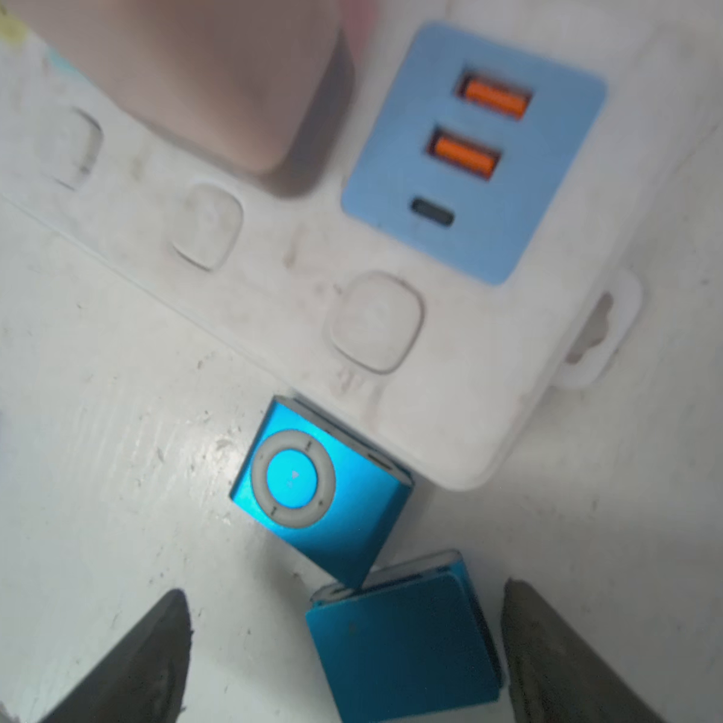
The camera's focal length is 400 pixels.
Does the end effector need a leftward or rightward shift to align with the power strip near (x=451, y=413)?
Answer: Right, as far as I can tell.
